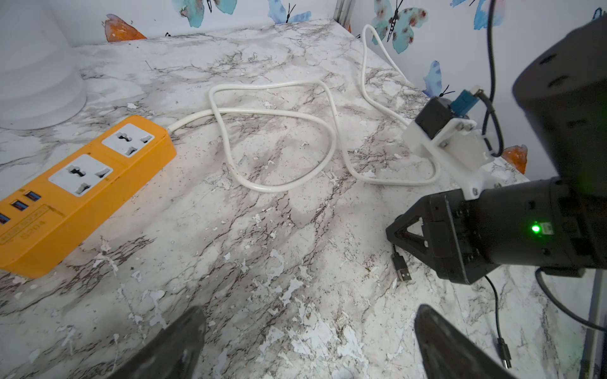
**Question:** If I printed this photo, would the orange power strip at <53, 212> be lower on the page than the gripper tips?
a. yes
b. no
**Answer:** b

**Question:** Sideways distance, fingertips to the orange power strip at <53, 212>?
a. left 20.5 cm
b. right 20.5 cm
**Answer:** a

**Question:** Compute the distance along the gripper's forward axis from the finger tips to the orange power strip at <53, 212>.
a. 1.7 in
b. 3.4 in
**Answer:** b

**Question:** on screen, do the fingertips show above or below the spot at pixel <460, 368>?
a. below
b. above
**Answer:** b

